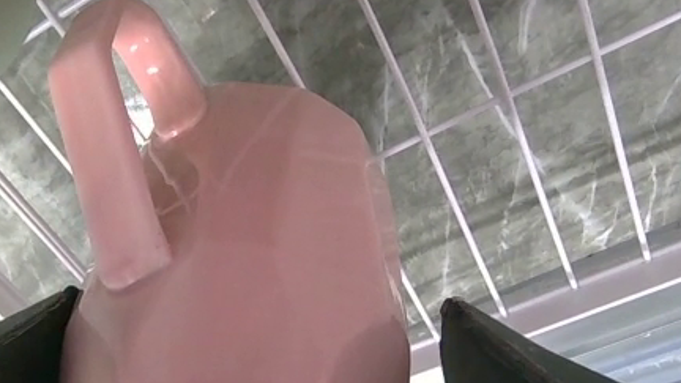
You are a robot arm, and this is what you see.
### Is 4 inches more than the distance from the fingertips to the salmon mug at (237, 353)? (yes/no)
yes

